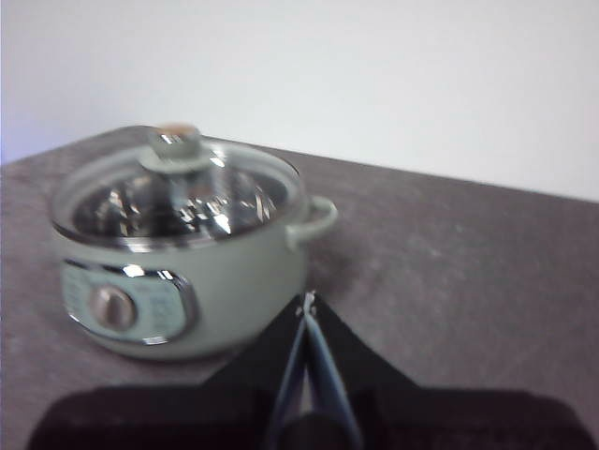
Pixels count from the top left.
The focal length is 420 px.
The depth of the point at (x=405, y=139) minus the depth of the point at (x=364, y=313) comes out to three hundred fifty-four millimetres.
Measured in 3D, the distance from the point at (x=54, y=100) to the point at (x=405, y=139) is nine hundred forty-eight millimetres.
In camera coordinates, the point at (x=54, y=100) has a depth of one thousand one hundred forty-six millimetres.
The point at (x=216, y=342) lies at roughly three hundred seventy-one millimetres from the camera.
The z-distance from the camera to the point at (x=55, y=34) is one thousand thirty-seven millimetres.
